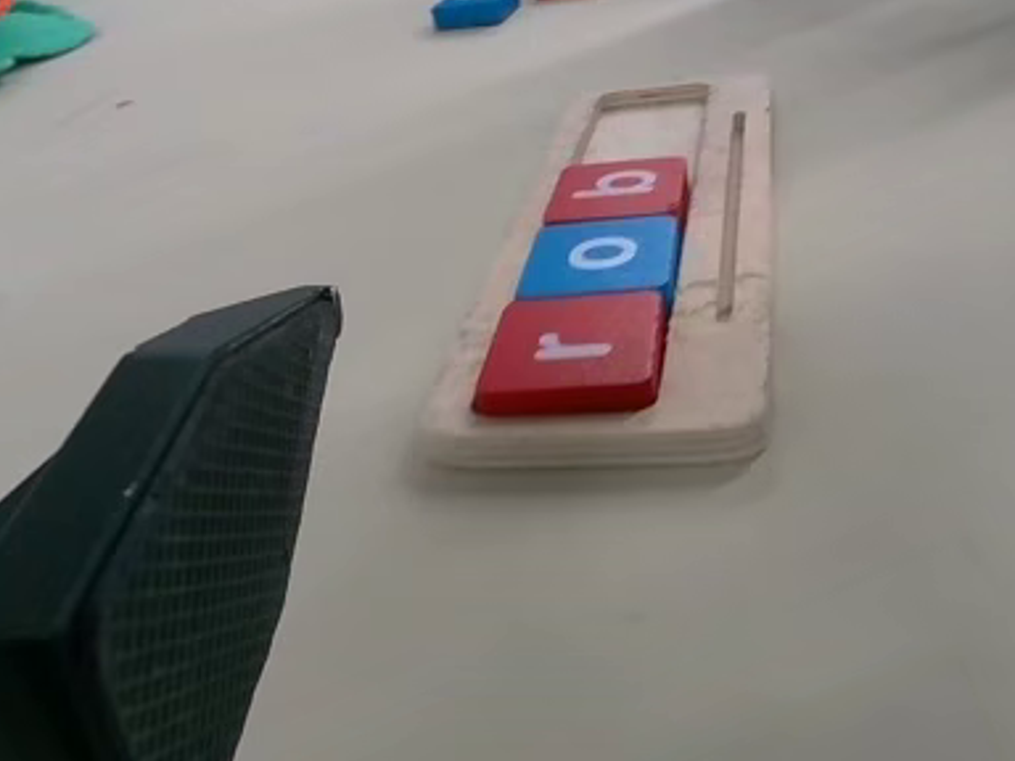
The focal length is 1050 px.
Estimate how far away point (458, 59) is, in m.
0.40
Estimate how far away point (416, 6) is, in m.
0.48
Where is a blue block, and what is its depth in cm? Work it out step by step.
Position in the image: (614, 257)
Endpoints: (528, 255), (679, 260)
Size in the image = √((679 - 528)² + (260 - 255)²) = 151 px
Actual size ≈ 3.3 cm
Depth = focal length × actual size / size in the image = 1050 × 3.3 / 151 = 22.9 cm
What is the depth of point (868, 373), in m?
0.19
